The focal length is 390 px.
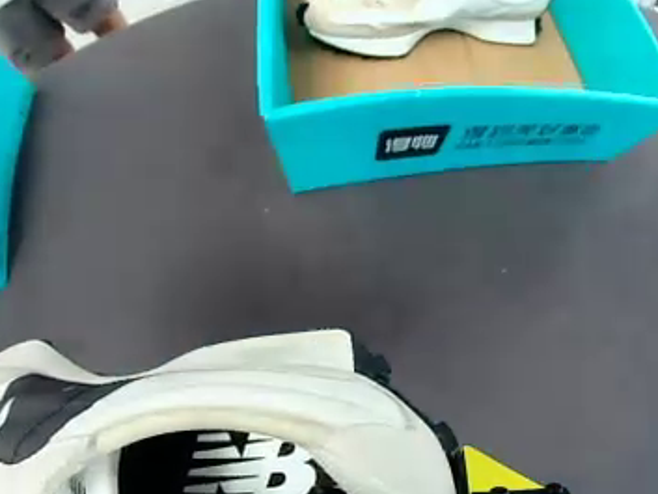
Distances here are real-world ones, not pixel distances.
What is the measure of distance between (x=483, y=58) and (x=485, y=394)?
37.4 cm

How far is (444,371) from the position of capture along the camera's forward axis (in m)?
0.331

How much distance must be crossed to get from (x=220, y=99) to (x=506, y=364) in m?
0.409

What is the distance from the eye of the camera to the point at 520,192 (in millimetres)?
365

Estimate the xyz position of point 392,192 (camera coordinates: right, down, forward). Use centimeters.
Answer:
(5.9, -5.2, 37.2)

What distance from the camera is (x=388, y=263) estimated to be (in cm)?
35.7

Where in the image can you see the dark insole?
(219,483)

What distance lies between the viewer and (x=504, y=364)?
328 mm

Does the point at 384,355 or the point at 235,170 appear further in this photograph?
the point at 235,170

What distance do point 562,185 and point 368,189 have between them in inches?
8.20

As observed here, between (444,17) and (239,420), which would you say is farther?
(444,17)

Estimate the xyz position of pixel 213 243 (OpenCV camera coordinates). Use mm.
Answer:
(-114, -6, 373)

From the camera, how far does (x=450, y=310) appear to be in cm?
34.3

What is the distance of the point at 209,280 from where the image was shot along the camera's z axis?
36.5 centimetres

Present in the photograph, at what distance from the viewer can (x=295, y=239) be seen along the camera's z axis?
0.368m

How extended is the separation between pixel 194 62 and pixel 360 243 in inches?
12.21

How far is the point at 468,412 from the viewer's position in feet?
1.050

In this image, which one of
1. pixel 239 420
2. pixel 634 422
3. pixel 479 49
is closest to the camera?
pixel 239 420
